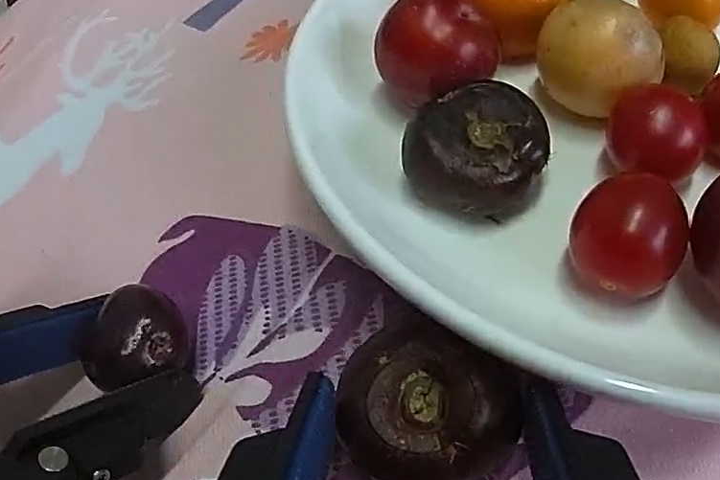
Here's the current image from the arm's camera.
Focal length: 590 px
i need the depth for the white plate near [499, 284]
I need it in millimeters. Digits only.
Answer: 147
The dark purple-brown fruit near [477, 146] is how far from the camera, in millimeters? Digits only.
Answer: 153
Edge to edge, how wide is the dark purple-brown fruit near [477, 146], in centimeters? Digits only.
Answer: 3.9
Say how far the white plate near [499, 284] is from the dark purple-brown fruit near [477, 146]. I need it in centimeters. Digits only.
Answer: 3.6
